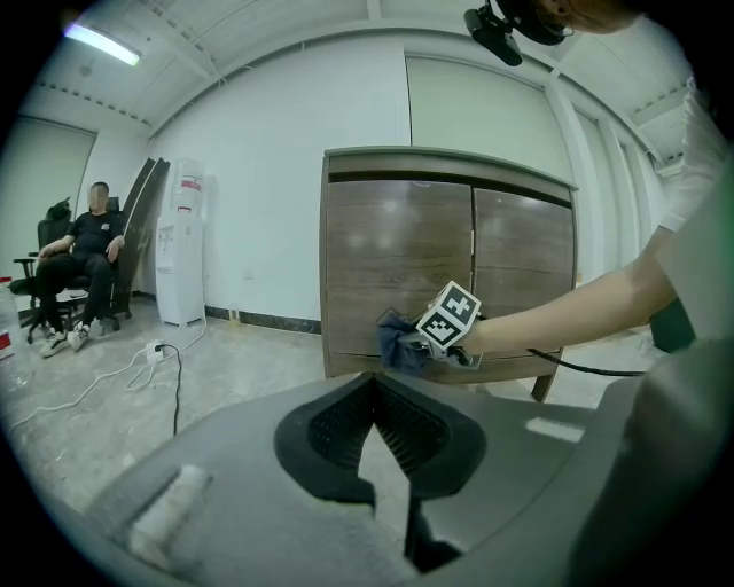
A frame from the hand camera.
In the real scene, pixel column 442, row 218 and pixel column 391, row 170 are separated by 169 mm, point to point.
Pixel column 327, row 165 lies at a distance from pixel column 290, row 358 of about 779 mm.
From the look of it, pixel column 442, row 218 is 368 mm from the camera.
The camera is separated from pixel column 391, row 170 by 368 mm.
